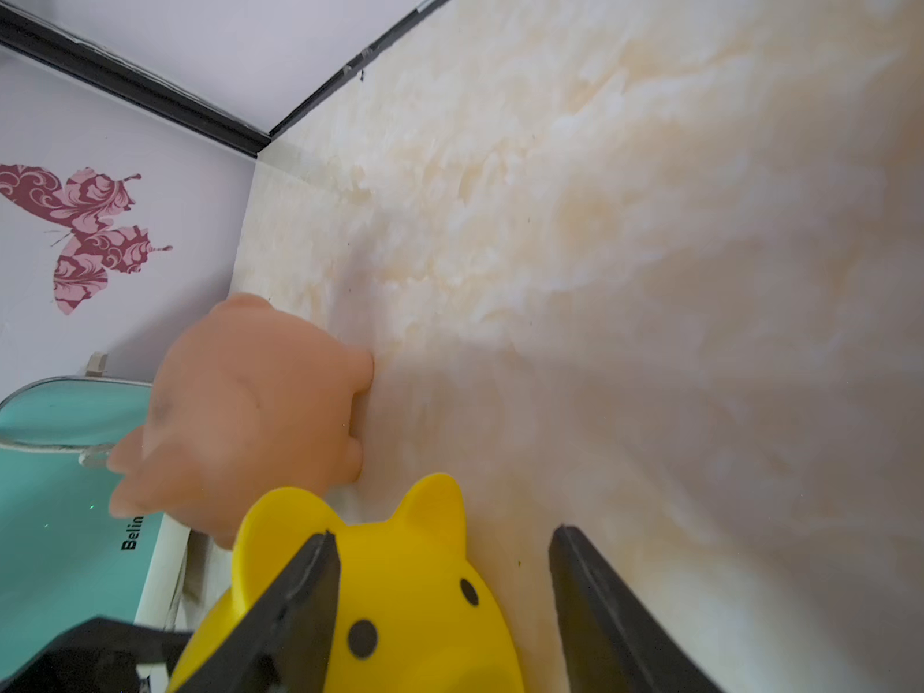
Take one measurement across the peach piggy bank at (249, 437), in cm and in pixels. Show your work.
Physical size ≈ 10.4 cm
Endpoints: (152, 389), (343, 484)
Size in pixels = √((343 - 152)² + (484 - 389)²) = 213 px
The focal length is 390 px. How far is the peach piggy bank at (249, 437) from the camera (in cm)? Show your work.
Depth = focal length · physical size / size in pixels = 390 · 10.4 / 213 = 19.0 cm
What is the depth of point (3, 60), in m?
0.438
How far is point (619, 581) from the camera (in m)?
0.074
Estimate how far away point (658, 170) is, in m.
0.132
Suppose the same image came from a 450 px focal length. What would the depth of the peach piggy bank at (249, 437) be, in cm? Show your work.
Depth = focal length · physical size / size in pixels = 450 · 10.4 / 213 = 22.0 cm
